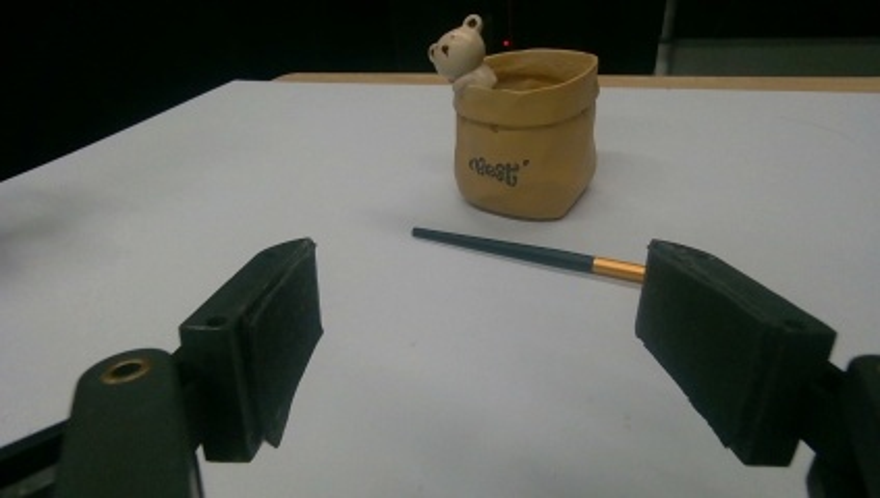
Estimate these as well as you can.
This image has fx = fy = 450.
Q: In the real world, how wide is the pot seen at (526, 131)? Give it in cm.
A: 7.3 cm or so.
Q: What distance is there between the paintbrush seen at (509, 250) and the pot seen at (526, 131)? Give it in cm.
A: Just about 6.1 cm.
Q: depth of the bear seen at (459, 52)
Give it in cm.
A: Around 22.6 cm.
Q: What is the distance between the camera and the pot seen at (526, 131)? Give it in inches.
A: 8.9 in.
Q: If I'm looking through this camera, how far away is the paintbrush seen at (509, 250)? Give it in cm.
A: I'd say 23.6 cm.
